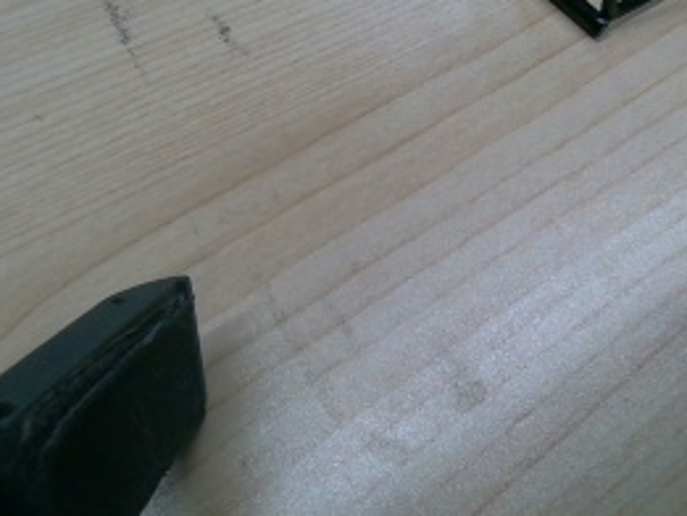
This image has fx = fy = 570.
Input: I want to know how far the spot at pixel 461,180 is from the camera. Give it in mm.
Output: 115 mm.
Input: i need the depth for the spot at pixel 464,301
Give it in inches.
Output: 4.1 in.
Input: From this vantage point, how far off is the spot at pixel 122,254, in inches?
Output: 4.6 in.
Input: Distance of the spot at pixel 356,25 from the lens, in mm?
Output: 138 mm.
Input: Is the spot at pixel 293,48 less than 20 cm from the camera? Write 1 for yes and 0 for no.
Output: 1
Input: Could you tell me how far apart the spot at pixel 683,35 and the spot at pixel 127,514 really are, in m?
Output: 0.144 m.
